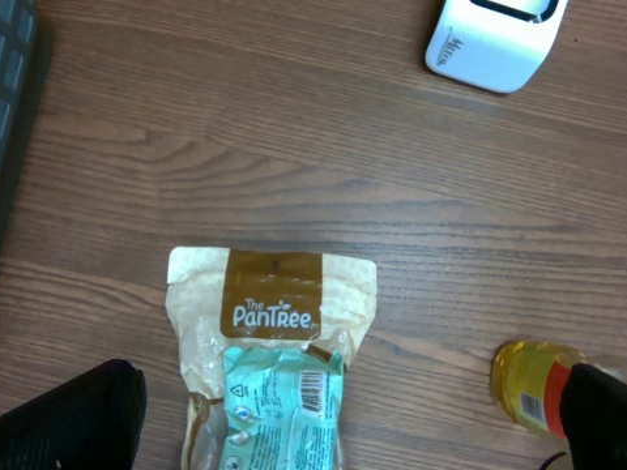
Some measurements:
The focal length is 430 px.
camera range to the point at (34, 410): 0.072 m.
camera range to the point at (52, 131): 0.356 m.
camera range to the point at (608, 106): 0.369 m.
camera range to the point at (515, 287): 0.342 m.
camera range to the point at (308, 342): 0.292 m.
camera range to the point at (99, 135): 0.357 m.
